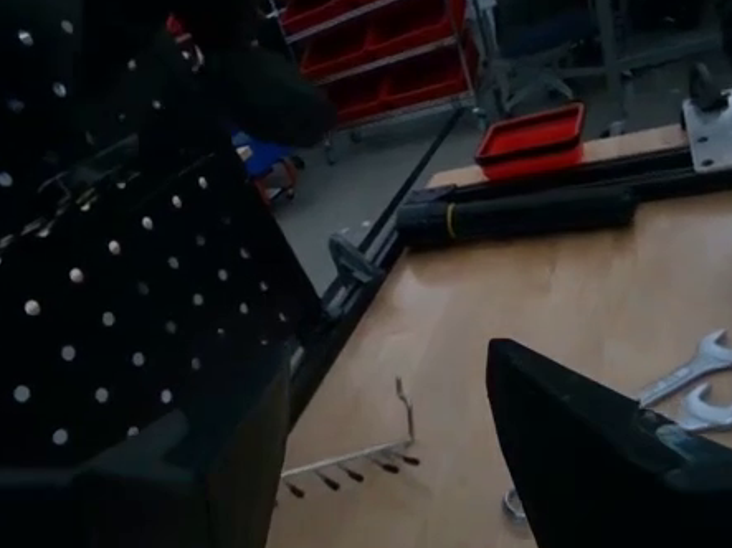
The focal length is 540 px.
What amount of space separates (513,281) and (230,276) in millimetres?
242

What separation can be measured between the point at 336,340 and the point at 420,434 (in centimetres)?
14.6

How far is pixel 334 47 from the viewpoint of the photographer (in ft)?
11.763

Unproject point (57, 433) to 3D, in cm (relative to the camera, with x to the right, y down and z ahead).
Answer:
(-16.9, 8.7, 28.1)

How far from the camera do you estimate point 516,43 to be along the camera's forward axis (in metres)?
3.245

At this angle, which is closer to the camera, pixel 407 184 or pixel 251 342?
pixel 251 342

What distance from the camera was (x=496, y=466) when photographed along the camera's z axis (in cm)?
31.8

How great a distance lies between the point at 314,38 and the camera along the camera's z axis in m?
3.604

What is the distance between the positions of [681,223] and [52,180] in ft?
1.551

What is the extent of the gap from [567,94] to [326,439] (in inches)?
129.26

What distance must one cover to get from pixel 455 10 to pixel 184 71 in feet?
10.359

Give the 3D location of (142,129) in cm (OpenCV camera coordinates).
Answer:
(-15.5, -10.0, 36.2)

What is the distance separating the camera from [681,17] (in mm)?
2535

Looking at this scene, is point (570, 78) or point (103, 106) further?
point (570, 78)

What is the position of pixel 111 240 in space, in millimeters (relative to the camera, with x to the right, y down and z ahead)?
(-160, -21, 327)

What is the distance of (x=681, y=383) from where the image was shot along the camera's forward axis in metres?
0.320

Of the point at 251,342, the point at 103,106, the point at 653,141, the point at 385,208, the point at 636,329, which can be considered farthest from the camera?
the point at 385,208

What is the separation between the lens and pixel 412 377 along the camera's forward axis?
0.413 meters

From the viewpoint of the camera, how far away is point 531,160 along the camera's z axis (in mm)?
604

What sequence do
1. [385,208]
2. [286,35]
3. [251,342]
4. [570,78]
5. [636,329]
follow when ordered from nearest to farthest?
[636,329] → [251,342] → [385,208] → [570,78] → [286,35]

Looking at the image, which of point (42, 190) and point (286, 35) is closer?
point (42, 190)

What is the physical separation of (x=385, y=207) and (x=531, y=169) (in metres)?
2.251

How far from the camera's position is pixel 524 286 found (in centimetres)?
46.0
